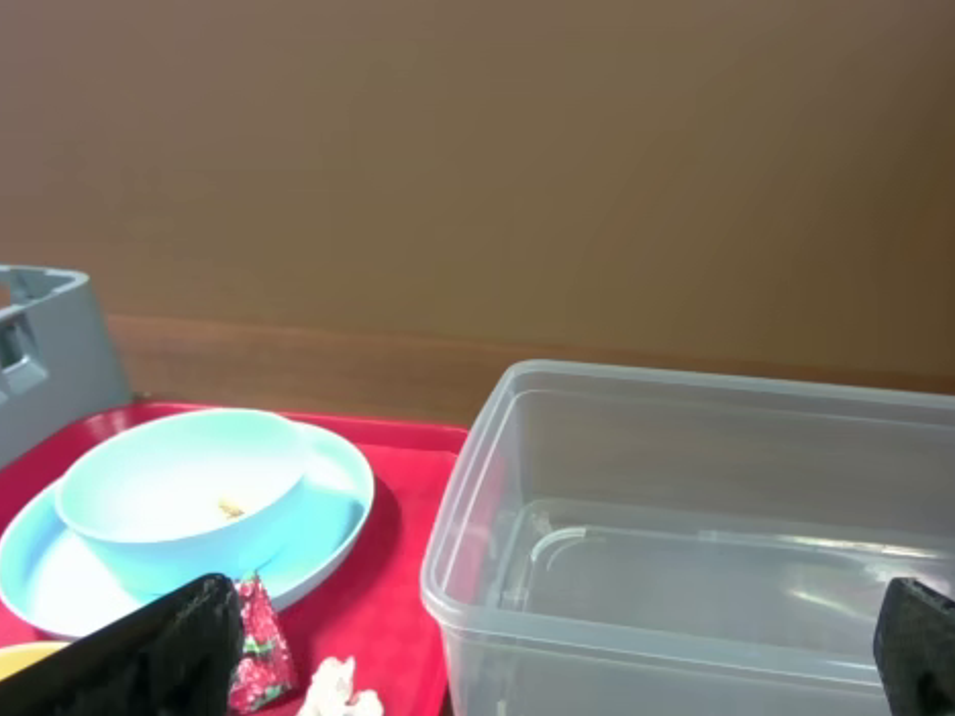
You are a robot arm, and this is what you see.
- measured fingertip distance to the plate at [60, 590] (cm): 35
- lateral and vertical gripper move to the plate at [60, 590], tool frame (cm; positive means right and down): (-25, 17)
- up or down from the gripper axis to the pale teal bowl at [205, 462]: down
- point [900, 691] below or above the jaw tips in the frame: below
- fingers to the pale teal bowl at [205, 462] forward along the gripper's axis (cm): 27
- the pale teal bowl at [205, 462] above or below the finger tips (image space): above
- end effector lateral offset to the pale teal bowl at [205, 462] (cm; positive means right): -22
